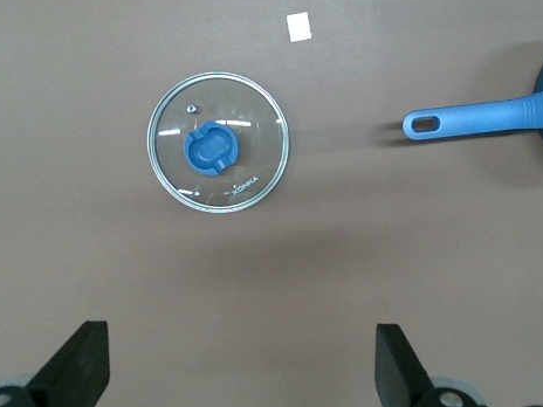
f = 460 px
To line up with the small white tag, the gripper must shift right.
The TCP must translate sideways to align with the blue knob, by 2.4 in to the left.
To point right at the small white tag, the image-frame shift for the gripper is up.
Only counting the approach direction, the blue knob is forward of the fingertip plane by 14.0 in.
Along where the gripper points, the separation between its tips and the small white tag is 15.1 in.
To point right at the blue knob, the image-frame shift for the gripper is up.
